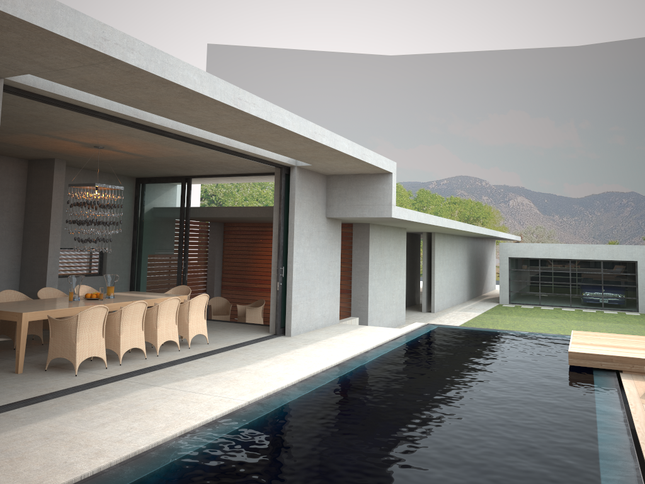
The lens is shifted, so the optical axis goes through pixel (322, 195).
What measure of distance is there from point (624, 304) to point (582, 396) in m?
19.2

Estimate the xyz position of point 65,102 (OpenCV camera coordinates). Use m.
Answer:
(-2.89, -1.04, 6.26)

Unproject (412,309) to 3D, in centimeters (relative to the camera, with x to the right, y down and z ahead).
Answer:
(354, 446, 2182)

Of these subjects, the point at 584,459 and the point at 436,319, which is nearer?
the point at 584,459

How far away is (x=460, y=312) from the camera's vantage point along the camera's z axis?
823 inches

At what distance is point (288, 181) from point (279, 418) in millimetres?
5957

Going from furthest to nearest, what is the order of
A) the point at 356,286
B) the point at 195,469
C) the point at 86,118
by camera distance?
the point at 356,286 → the point at 86,118 → the point at 195,469

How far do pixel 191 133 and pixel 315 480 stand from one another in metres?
5.19

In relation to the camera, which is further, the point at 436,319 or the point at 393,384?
the point at 436,319

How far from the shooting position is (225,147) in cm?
900

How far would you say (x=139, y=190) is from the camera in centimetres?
1352

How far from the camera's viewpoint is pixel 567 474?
14.3 ft

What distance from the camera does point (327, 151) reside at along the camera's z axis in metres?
9.11

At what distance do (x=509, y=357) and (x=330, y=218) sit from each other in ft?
15.7

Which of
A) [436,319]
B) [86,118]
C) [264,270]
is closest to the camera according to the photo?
[86,118]

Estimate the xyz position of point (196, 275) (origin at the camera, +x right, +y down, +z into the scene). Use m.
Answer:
(-3.70, 2.35, 16.30)

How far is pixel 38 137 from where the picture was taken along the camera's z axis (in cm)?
852

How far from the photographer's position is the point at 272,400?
623 centimetres

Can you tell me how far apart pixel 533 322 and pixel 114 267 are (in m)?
13.5

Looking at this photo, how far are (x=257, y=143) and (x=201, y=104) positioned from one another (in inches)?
92.7

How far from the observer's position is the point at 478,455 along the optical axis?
472cm

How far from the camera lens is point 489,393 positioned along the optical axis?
6.77 metres
